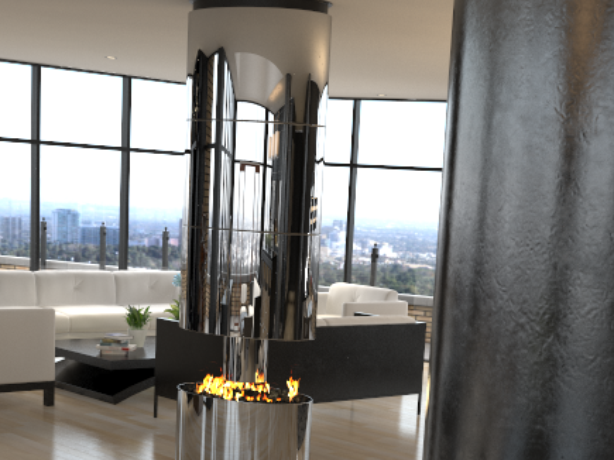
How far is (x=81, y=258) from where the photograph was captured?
12.5 metres

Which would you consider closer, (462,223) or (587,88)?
(587,88)

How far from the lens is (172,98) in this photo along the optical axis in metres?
13.1

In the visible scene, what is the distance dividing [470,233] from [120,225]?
10849 mm

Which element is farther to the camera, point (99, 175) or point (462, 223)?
point (99, 175)

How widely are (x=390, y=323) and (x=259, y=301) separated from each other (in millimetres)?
2897

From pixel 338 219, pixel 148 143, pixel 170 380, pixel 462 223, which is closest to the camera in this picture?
pixel 462 223

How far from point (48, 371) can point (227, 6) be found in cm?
366

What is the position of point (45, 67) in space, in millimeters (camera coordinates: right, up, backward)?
(-2422, 1480, -12165)

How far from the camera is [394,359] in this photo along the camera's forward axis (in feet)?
32.0

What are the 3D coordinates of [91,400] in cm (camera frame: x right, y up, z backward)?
(-171, -134, -990)

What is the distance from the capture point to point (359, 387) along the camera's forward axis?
9511 mm

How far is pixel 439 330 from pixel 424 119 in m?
11.3

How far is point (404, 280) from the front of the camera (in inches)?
531

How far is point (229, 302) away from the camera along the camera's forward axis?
7049mm

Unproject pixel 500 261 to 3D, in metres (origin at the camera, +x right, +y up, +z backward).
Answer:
(0.32, -0.05, -2.10)

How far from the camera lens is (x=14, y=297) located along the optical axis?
38.1ft

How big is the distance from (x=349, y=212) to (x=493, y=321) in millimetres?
11633

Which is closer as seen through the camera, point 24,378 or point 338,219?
point 24,378

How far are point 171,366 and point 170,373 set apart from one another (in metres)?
0.06

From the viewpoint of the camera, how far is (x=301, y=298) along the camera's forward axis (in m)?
7.03

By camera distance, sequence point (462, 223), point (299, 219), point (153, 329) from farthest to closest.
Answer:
point (153, 329)
point (299, 219)
point (462, 223)

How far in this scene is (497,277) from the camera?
2.10 meters
